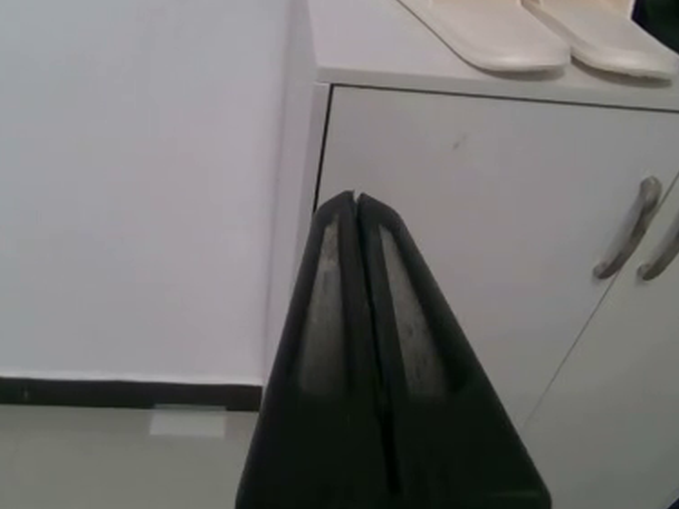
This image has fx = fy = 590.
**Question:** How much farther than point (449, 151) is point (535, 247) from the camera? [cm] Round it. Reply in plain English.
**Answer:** Point (535, 247) is 6cm farther back.

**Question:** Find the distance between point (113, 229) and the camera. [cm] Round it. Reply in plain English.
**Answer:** The depth is 66cm.

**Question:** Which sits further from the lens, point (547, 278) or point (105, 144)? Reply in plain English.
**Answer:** It's point (105, 144).

